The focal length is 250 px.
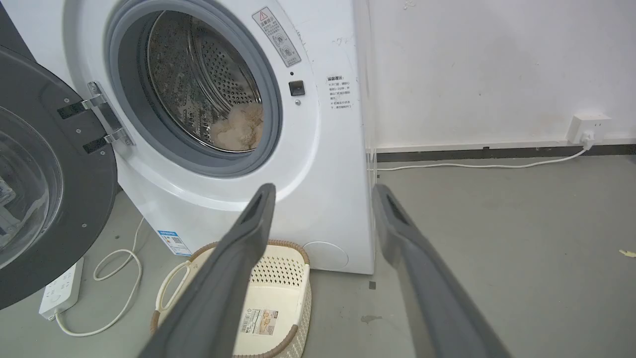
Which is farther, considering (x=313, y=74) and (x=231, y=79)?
(x=231, y=79)

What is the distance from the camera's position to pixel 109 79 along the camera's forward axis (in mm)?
448

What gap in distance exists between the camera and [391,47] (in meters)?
0.755

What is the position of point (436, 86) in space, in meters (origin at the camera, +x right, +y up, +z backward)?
(0.394, 0.296, -0.792)

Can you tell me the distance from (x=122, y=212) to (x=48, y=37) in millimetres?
889

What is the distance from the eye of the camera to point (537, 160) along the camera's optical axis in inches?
32.42

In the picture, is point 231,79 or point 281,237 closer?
point 281,237

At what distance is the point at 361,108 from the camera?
1.160 ft

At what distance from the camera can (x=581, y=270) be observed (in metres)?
0.519

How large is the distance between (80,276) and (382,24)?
1268 mm

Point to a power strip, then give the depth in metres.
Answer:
[60, 294], 0.695 metres

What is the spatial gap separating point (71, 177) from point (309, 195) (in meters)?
0.451

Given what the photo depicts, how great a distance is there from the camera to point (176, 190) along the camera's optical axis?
0.575 metres

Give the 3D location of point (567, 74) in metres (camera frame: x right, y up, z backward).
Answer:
(0.752, 0.304, -0.686)

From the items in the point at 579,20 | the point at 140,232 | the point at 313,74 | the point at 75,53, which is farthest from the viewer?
the point at 140,232

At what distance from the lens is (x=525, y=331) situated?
1.500 feet

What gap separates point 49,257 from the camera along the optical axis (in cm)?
44.5

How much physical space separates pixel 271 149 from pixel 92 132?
0.352 meters
